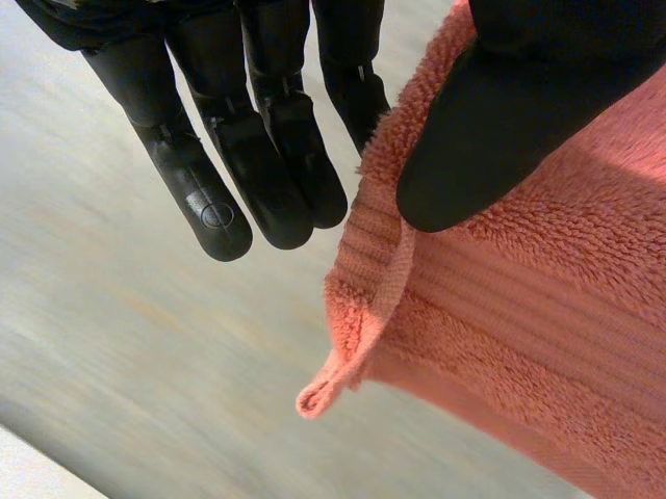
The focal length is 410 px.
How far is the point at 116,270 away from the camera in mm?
550

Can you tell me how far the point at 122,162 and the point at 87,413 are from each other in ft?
1.114

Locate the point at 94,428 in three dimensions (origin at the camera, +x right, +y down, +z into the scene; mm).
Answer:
(-312, 229, 526)

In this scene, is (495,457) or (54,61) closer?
(495,457)

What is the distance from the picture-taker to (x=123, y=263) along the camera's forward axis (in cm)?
55.1

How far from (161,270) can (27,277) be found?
18.9 centimetres

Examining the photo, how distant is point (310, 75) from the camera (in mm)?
572

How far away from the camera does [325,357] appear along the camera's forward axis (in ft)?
1.707

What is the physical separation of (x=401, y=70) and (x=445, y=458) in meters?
0.512

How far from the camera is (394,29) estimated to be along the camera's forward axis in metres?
0.571

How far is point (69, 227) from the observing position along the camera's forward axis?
1.838 feet

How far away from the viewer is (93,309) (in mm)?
545

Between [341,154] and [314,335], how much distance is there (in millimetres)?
244

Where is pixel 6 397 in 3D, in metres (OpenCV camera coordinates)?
(-0.434, 0.192, 0.537)

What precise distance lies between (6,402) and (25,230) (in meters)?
0.232

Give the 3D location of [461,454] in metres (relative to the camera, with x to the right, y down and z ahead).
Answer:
(0.156, 0.247, 0.496)

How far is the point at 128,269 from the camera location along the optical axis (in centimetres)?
54.9

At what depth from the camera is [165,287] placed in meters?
0.544

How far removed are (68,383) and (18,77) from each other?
445 mm
